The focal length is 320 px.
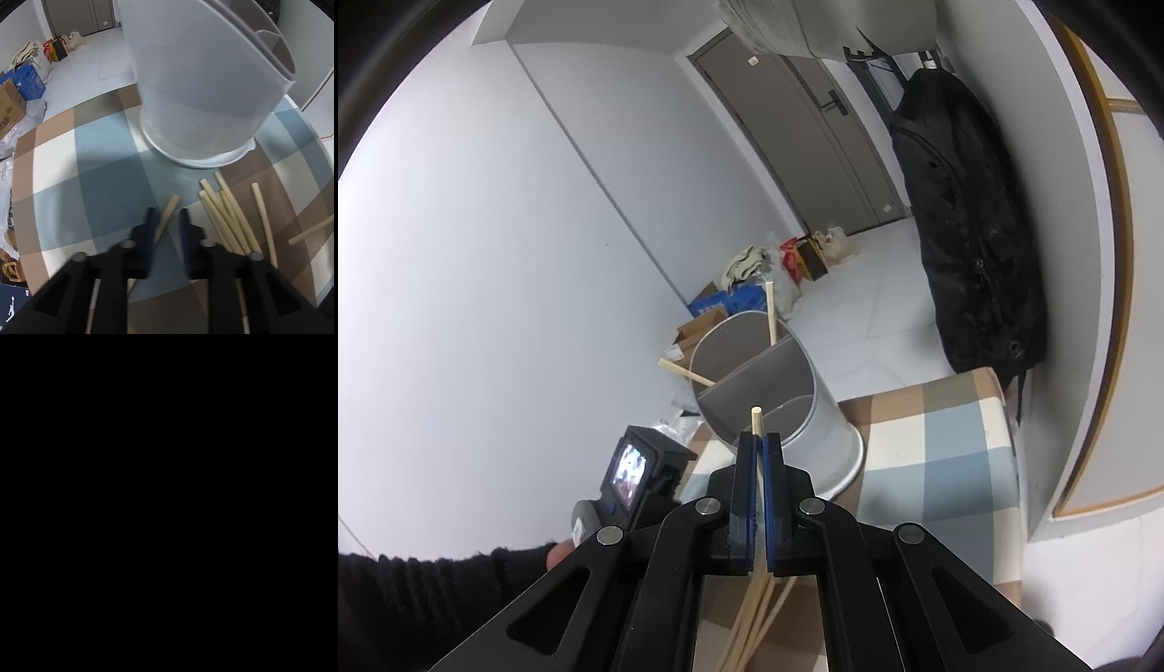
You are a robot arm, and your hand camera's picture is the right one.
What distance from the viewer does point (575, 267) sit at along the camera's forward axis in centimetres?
107.4

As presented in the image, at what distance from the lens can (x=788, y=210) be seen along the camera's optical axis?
242.5 cm

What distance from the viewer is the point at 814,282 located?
196.9cm

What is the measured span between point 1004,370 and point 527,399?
1238 mm

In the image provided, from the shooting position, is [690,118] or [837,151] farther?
[837,151]

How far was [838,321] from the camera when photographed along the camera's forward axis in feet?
4.74

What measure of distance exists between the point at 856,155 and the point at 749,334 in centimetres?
230.3

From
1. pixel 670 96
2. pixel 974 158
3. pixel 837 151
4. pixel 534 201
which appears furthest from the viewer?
pixel 837 151

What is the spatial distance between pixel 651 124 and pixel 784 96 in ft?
3.42

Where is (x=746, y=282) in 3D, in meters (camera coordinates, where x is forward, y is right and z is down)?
(1.558, -0.068, -0.386)

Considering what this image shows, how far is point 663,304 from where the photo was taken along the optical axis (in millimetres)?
1411

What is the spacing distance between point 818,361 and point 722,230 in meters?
1.07

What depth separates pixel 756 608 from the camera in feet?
0.75

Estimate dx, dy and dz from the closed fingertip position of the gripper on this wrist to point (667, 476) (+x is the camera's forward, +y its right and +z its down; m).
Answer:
(0.094, -0.071, 0.052)

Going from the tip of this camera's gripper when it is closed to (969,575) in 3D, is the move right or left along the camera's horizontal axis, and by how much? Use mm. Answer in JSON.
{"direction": "right", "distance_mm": 47}

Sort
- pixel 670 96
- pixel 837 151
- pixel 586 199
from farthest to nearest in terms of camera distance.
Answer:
pixel 837 151
pixel 670 96
pixel 586 199

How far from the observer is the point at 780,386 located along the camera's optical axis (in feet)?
1.00

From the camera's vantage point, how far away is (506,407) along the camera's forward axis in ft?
2.61

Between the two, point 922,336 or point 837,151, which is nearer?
point 922,336

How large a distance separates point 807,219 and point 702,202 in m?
1.07

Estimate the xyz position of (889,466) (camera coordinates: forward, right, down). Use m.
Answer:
(0.290, 0.132, 0.108)

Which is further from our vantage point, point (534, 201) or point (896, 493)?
point (534, 201)

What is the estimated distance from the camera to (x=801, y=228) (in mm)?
2499

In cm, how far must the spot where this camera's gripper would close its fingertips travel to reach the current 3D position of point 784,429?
14.1

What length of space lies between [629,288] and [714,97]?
1.91 m

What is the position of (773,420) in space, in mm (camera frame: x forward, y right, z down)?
(273, 12, 53)

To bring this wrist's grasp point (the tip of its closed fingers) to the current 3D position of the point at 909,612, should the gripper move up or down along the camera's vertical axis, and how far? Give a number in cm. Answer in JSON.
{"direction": "down", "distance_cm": 1.9}
